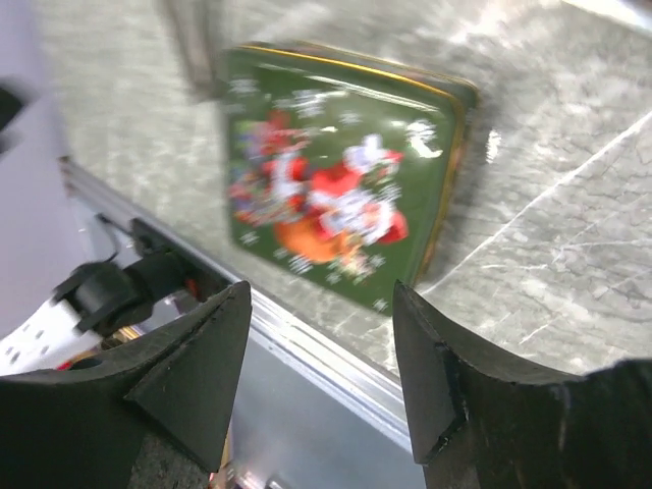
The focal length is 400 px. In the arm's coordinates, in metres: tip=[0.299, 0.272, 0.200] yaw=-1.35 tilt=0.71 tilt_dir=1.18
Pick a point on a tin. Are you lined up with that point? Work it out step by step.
Tin: pixel (336, 173)
Going straight down, the gripper lands at: (477, 169)
Error right in the image ≈ -0.072 m
Error up in the image ≈ 0.002 m
Image right, in the arm's axes = (cos(yaw), sin(yaw)) = (cos(-1.35), sin(-1.35)) = (0.219, -0.976)
Image up, in the arm's axes = (-sin(yaw), cos(yaw)) = (0.976, 0.219)
Move = error right × image right + error up × image up = -0.072 × (0.219, -0.976) + 0.002 × (0.976, 0.219) = (-0.014, 0.071) m
Target = tip + move = (0.299, 0.272) + (-0.014, 0.071) = (0.285, 0.343) m
Distance to move = √((-0.014)² + 0.071²) = 0.072 m
Lined up (within 0.02 m)? 0.072 ≥ 0.02, so no
